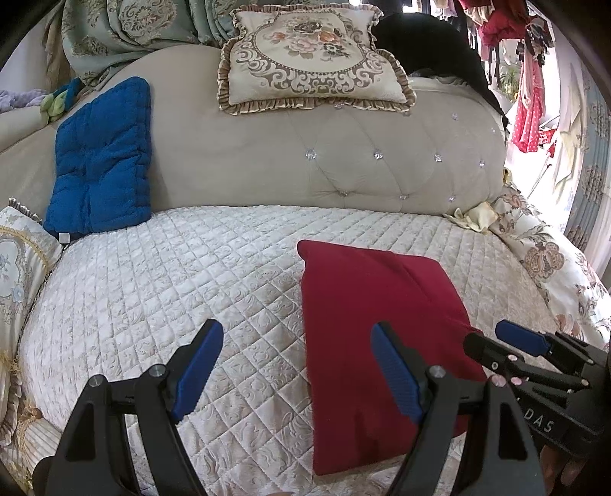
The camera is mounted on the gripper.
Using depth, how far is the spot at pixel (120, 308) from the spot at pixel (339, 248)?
36.0 cm
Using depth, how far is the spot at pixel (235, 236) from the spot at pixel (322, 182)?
24.5 cm
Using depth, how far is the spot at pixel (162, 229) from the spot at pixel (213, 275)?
24.3 cm
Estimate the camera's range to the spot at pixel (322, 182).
53.7 cm
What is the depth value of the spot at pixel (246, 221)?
50.9 cm
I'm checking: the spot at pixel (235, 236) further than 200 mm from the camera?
Yes
